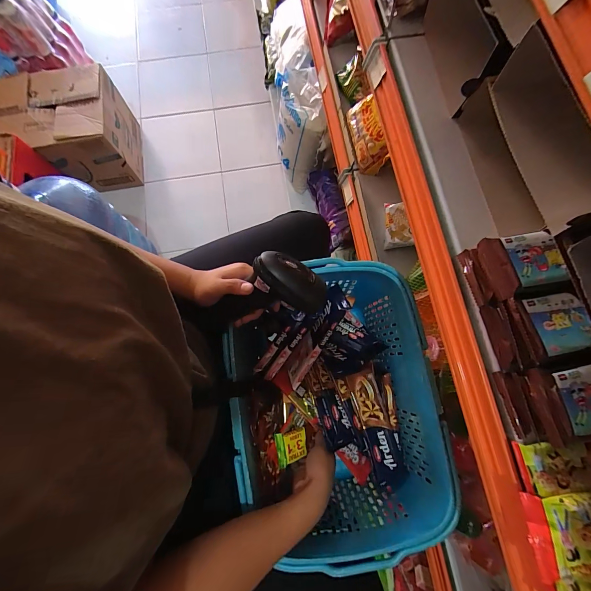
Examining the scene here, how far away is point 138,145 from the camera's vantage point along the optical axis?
1.173 metres

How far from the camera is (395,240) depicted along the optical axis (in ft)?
1.819

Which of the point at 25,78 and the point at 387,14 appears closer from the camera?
the point at 387,14

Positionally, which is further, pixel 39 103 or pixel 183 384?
pixel 39 103

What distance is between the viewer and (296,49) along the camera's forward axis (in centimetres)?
82.4

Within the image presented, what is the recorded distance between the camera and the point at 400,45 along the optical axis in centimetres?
38.2

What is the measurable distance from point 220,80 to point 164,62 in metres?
0.370

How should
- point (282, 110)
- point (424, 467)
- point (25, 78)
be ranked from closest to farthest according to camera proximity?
point (424, 467), point (282, 110), point (25, 78)

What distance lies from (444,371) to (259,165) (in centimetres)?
105.4

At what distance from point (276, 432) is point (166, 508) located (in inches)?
11.13

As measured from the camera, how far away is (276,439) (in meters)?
0.486

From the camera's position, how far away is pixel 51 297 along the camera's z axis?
183 mm

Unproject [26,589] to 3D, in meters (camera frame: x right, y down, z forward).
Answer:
(-0.115, 0.126, 0.129)

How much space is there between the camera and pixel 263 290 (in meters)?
0.361

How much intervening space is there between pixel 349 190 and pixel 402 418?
17.73 inches

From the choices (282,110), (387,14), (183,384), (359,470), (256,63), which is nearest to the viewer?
(183,384)

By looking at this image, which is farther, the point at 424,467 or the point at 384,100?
the point at 424,467

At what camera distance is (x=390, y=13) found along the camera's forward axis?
35.6 centimetres

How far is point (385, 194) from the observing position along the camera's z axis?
587 mm

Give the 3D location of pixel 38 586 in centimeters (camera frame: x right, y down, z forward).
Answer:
(-11.3, 12.8, 13.3)

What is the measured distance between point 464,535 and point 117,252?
21.17 inches

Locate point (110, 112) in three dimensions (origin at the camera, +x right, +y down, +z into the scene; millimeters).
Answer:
(-624, -617, 1017)

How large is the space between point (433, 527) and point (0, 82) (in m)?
1.578
